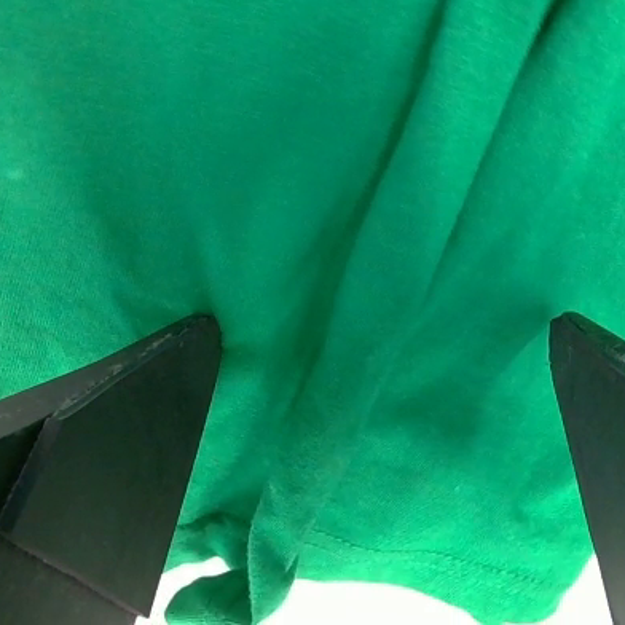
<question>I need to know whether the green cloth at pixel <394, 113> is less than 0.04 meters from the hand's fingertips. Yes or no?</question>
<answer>No</answer>
